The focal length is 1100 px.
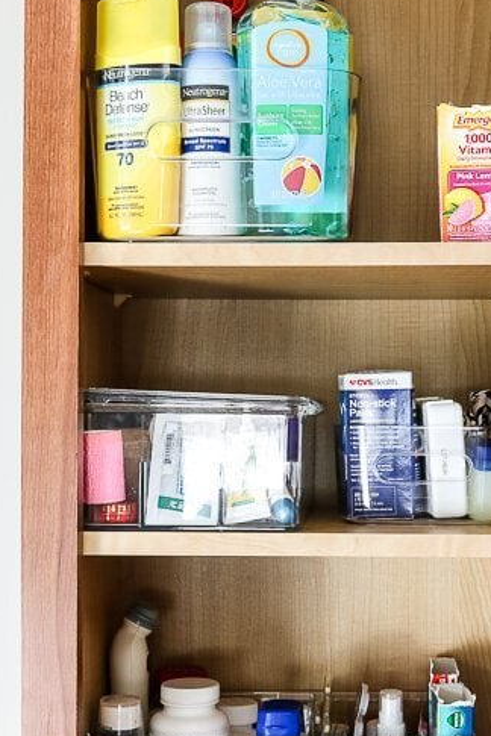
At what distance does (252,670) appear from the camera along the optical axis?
1023 millimetres

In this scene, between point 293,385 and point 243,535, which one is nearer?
point 243,535

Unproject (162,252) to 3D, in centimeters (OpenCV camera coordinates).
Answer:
(-6, -9, 83)

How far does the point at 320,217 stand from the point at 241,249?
0.07 meters

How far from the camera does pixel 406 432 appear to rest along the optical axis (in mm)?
891

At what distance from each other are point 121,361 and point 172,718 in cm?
34

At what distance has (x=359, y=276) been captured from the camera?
0.87 metres

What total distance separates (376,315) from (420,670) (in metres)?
0.34

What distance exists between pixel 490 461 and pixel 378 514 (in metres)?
0.10

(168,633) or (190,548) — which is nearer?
(190,548)

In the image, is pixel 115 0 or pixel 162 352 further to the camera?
pixel 162 352

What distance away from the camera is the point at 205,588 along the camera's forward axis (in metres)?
1.03

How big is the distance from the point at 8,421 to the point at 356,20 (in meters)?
0.50

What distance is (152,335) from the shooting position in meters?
1.06

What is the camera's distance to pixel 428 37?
1070 mm

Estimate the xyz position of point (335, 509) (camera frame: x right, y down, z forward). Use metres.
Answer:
(0.09, 0.13, 1.04)

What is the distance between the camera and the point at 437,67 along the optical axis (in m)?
1.07

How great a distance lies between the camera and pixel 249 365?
1.06 meters

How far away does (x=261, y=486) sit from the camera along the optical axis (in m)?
0.85

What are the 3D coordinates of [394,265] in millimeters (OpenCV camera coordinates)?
(111, -76, 824)

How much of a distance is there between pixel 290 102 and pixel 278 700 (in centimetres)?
48
